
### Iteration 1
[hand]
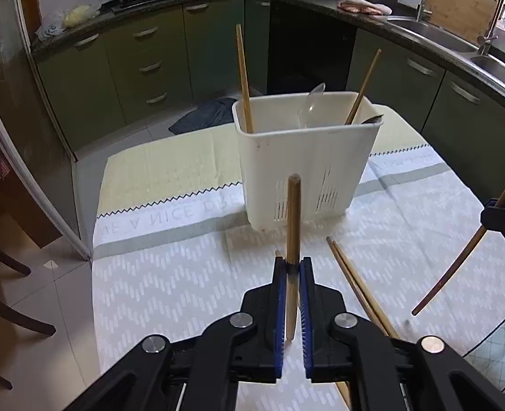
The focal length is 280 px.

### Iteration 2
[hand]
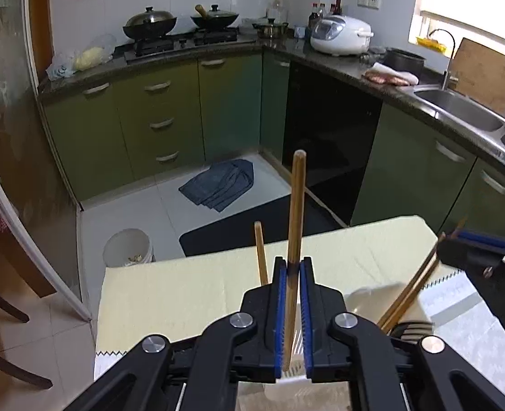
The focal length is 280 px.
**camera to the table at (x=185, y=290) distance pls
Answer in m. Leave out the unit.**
0.393

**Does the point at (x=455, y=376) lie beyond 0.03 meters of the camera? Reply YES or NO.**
YES.

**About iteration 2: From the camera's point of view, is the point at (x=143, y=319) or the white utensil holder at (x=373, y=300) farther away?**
point at (x=143, y=319)

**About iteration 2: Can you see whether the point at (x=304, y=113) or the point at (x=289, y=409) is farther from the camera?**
point at (x=304, y=113)

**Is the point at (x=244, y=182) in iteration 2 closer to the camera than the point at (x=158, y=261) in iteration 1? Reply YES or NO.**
NO.

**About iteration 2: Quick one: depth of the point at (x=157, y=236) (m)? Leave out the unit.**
1.422

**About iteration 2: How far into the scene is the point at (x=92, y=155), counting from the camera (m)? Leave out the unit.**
1.372

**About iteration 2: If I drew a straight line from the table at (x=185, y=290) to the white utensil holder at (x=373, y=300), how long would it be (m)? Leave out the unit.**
0.273

